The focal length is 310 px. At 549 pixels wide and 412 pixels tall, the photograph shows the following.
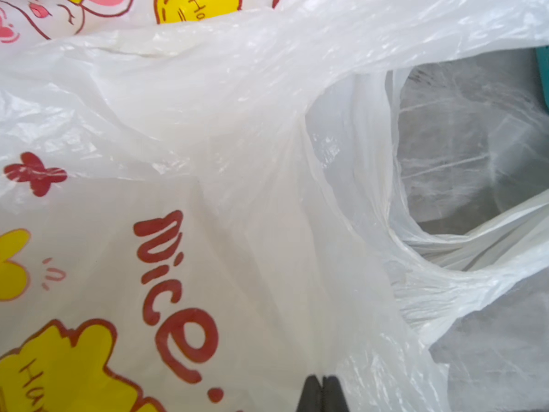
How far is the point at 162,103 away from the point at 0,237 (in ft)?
0.27

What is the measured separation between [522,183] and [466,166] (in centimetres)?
3.4

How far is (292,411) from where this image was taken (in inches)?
3.84

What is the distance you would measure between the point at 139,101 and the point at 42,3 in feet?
0.38

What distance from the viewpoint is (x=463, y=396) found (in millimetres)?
139

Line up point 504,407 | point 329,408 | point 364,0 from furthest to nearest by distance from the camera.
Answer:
1. point 504,407
2. point 364,0
3. point 329,408

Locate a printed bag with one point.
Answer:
[166,283]

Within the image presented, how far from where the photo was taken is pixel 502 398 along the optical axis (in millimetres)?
136

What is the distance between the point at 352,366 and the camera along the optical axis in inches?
4.06

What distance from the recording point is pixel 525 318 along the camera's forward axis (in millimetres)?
143

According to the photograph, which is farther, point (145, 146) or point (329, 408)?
point (145, 146)

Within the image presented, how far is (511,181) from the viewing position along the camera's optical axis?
0.528 feet

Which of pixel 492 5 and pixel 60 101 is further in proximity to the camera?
pixel 60 101

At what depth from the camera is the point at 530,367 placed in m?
0.14

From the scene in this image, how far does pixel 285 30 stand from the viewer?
12.3 centimetres

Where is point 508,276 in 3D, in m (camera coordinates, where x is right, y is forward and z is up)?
(0.110, 0.129, -0.031)

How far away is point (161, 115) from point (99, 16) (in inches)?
4.06

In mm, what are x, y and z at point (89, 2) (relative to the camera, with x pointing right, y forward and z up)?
(-104, 202, 110)
